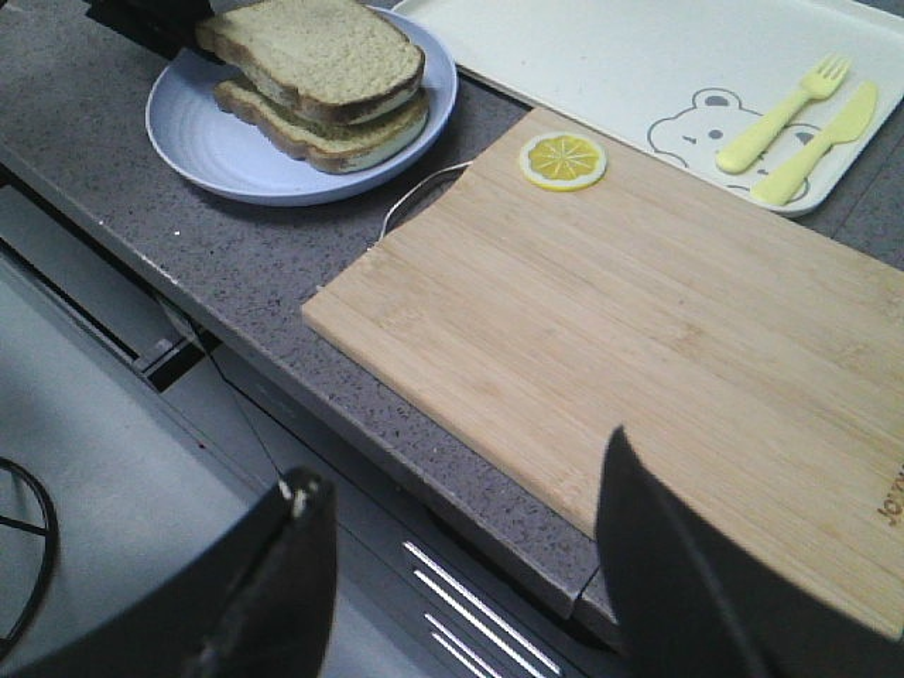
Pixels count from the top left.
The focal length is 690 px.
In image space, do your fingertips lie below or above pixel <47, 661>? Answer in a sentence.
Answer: The fingertips appear above pixel <47, 661> in the picture.
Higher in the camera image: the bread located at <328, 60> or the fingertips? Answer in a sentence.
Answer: The bread located at <328, 60> is higher in the camera image.
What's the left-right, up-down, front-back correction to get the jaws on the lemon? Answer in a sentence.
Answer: Move 2.8 inches right, 0.3 inches up and 14.9 inches forward.
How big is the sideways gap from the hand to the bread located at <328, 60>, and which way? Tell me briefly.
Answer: Best guess: 3.4 inches left.
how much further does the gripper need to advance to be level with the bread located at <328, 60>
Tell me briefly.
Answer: 16.2 inches.
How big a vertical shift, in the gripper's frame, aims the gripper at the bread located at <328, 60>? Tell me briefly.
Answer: Approximately 2.8 inches up.
